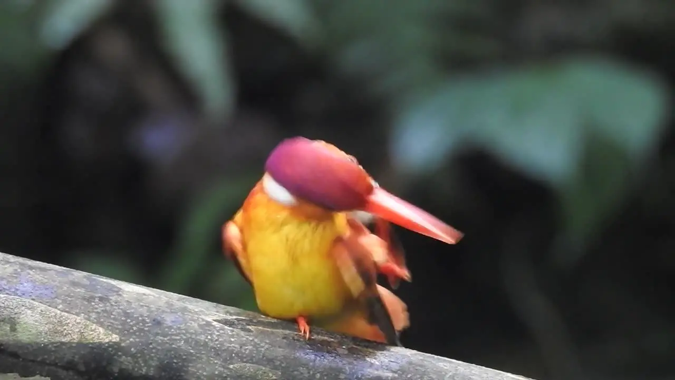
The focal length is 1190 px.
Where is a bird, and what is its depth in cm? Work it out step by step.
Location: (325, 243)
Edge pixels: (262, 177), (405, 326)
Span in the image = sqrt((405 - 262)^2 + (326 - 177)^2) = 207 px
Real span: about 6.1 cm
Distance = focal length * real span / span in the image = 1190 * 6.1 / 207 = 35.1 cm
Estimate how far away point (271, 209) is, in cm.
34.9
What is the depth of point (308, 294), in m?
0.354
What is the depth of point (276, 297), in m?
0.356
